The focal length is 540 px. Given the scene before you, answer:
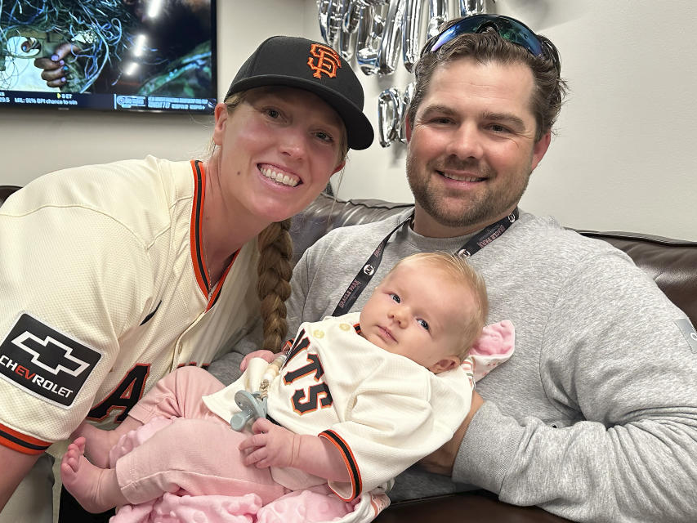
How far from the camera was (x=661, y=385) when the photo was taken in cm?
100

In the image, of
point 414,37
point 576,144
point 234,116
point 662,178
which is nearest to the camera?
point 234,116

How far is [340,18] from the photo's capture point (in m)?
3.23

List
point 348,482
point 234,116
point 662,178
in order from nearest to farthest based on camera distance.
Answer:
point 348,482 < point 234,116 < point 662,178

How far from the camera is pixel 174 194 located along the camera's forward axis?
4.10ft

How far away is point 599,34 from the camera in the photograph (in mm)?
1860

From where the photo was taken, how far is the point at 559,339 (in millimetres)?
1158

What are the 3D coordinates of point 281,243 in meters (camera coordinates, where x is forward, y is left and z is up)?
(1.59, 0.20, 0.05)

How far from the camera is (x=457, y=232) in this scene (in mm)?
1473

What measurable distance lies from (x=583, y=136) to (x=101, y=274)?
1.65 m

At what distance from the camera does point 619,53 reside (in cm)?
179

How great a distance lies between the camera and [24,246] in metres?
0.99

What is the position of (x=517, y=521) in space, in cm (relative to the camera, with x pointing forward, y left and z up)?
(95, -29, -45)

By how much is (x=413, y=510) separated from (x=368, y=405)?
0.21 m

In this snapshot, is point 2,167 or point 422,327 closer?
point 422,327

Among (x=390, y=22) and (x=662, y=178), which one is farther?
(x=390, y=22)

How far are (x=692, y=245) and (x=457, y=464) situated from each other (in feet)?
2.62

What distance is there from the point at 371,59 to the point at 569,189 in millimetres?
1510

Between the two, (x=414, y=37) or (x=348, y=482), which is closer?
(x=348, y=482)

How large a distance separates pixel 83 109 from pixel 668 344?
12.5 feet

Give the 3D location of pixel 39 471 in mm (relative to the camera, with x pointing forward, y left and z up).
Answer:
(1237, 709, -481)

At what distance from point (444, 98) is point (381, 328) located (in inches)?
25.5

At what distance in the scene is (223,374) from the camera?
5.14ft
